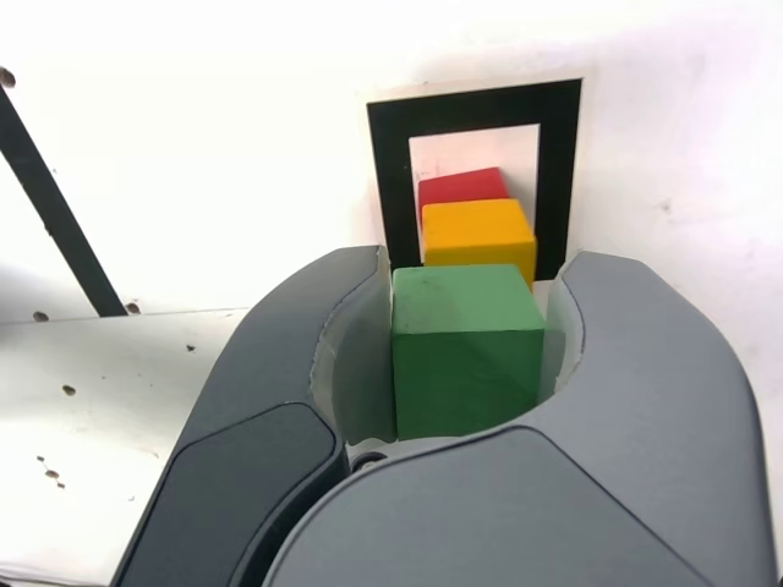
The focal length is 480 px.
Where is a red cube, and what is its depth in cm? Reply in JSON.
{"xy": [461, 187], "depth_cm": 22.9}
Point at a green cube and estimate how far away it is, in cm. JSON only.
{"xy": [466, 349], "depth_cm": 11.9}
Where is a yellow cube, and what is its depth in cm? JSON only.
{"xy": [480, 237], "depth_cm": 18.0}
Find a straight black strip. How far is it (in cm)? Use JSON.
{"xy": [49, 202], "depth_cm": 25.7}
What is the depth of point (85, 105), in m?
0.228
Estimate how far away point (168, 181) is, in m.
0.248
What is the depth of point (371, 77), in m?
0.215
